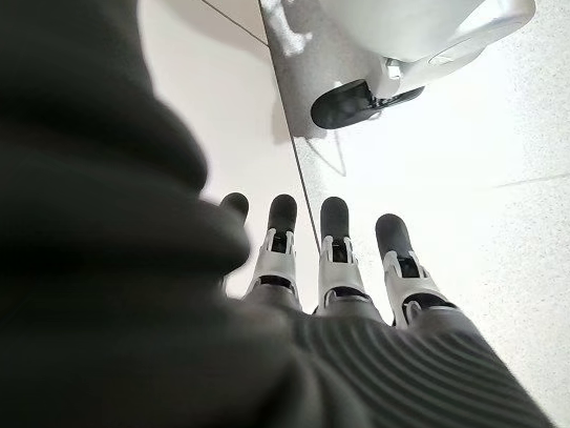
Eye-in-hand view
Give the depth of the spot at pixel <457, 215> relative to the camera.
about 57.0 cm
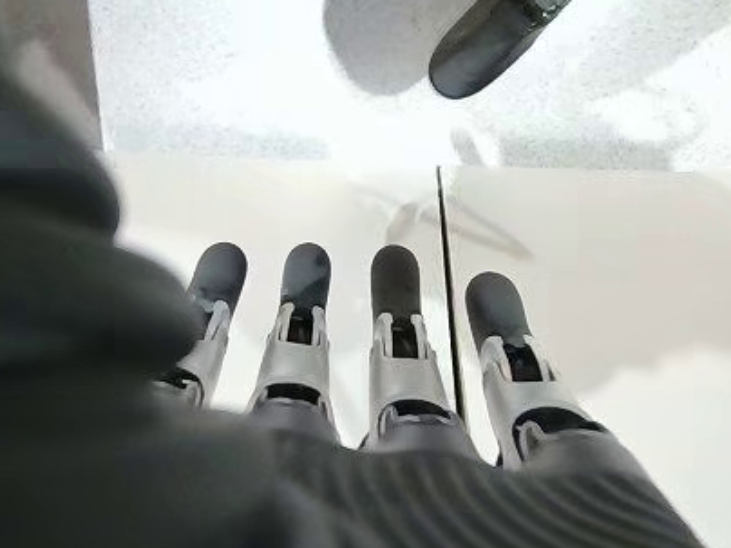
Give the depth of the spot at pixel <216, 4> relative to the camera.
about 54.8 cm
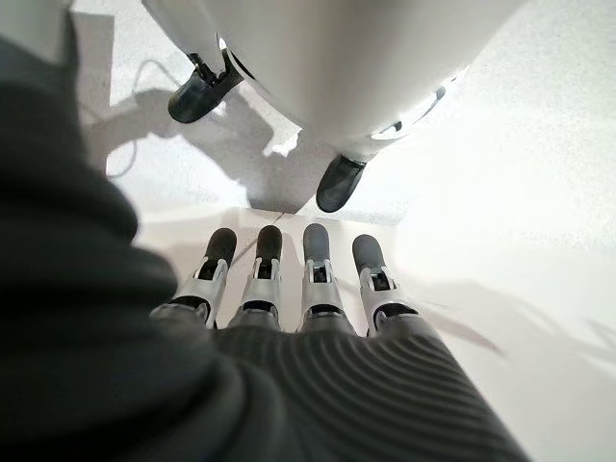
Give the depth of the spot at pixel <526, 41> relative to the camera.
about 50.5 cm
